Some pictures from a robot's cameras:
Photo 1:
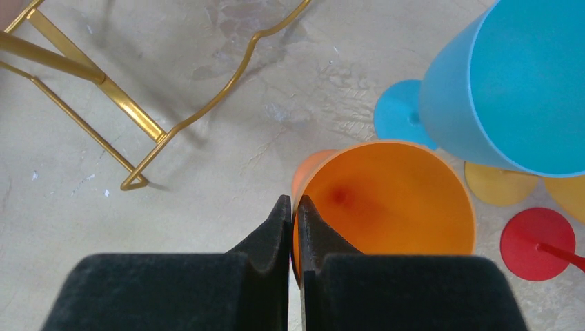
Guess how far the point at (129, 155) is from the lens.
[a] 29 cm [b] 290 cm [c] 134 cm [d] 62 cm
[a] 29 cm
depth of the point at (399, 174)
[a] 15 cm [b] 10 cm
[a] 15 cm
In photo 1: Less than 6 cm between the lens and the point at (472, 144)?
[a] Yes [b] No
[b] No
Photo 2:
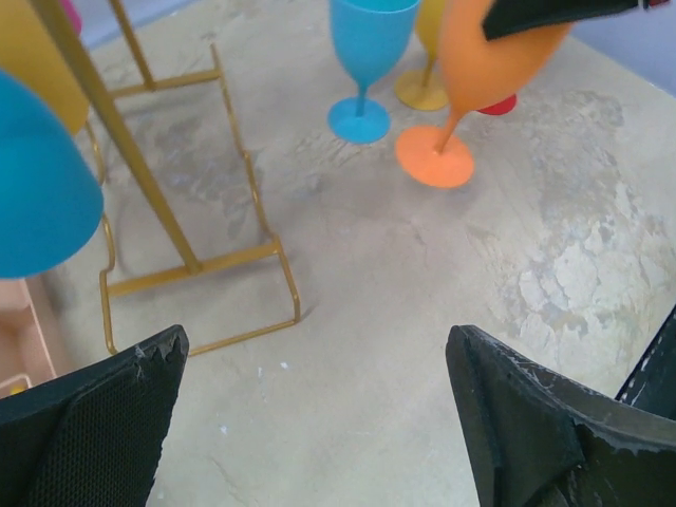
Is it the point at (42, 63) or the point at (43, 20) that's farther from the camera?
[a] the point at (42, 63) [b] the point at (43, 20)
[a] the point at (42, 63)
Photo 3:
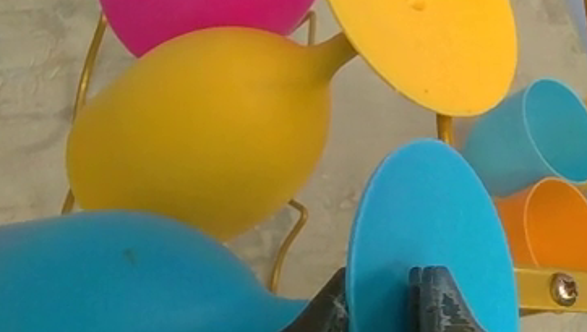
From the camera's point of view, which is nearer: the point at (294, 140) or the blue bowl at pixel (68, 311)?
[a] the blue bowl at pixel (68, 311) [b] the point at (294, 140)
[a] the blue bowl at pixel (68, 311)
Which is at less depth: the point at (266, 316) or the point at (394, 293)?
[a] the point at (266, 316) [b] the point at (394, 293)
[b] the point at (394, 293)
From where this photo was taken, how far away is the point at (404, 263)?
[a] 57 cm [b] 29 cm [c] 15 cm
[c] 15 cm
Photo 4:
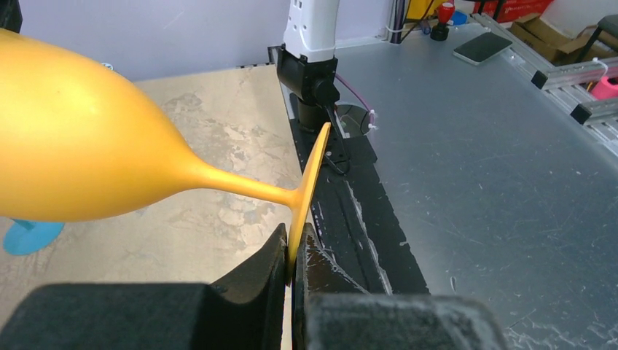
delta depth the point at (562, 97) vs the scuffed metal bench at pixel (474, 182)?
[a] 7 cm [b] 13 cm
[b] 13 cm
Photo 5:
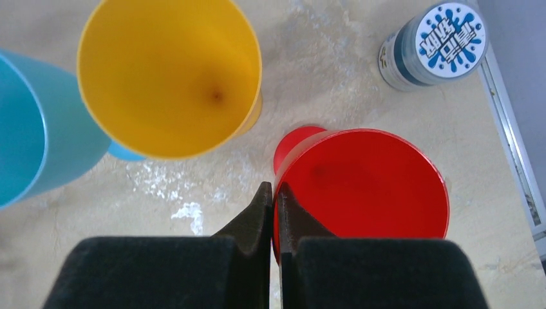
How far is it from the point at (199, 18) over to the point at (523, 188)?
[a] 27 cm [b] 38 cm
[b] 38 cm
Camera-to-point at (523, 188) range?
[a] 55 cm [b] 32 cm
[b] 32 cm
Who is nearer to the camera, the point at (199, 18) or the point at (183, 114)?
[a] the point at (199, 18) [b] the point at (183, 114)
[a] the point at (199, 18)
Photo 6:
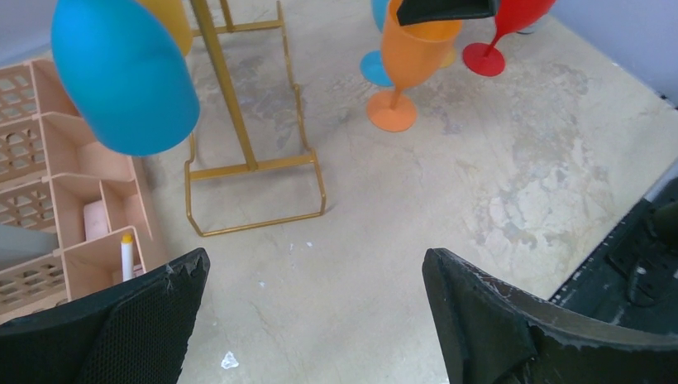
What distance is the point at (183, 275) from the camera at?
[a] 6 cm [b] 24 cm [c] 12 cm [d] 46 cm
[c] 12 cm
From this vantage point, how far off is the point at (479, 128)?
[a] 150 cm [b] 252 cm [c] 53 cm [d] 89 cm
[c] 53 cm
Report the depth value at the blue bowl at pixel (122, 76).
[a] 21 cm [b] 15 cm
[a] 21 cm
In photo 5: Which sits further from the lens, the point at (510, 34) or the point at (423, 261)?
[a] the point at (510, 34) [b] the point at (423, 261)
[a] the point at (510, 34)
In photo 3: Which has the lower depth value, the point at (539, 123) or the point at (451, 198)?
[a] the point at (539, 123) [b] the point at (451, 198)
[b] the point at (451, 198)
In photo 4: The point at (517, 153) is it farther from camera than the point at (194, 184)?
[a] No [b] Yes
[b] Yes
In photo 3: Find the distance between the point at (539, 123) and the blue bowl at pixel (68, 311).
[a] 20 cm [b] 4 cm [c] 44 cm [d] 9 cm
[c] 44 cm
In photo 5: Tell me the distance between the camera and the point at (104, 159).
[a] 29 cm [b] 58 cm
[a] 29 cm
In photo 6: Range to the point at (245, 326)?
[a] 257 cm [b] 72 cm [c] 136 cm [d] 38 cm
[d] 38 cm
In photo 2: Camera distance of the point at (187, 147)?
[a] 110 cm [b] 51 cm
[b] 51 cm
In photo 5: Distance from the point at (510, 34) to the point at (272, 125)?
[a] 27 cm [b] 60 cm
[a] 27 cm
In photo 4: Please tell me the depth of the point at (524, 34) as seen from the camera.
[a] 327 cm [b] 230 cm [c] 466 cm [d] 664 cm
[b] 230 cm
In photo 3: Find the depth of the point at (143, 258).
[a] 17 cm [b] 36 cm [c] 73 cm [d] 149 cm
[a] 17 cm
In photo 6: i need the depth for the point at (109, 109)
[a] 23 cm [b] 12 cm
[a] 23 cm
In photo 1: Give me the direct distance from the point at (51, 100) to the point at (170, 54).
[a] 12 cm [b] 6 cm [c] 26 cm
[a] 12 cm
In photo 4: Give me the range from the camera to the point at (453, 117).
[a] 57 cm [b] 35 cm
[a] 57 cm
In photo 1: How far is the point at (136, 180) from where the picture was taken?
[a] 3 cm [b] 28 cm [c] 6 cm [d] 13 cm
[b] 28 cm
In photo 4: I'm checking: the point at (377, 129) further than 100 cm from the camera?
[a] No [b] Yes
[a] No
